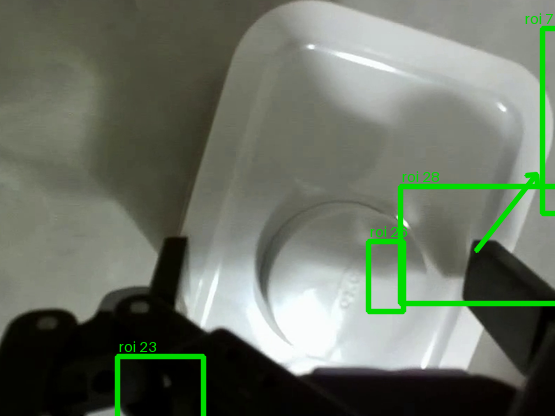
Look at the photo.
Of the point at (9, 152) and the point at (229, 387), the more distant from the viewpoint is the point at (9, 152).
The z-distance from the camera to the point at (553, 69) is 33.8 centimeters.
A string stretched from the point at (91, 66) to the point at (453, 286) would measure 23.4 centimeters.
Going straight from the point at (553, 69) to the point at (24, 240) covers 35.2 centimeters.
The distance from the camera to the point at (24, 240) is 31.3 centimeters.
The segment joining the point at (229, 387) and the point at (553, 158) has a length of 33.4 centimeters.
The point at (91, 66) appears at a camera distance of 29.4 centimeters.
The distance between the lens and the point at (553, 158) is 35.3 centimeters.
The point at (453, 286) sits 17.1 centimeters from the camera.
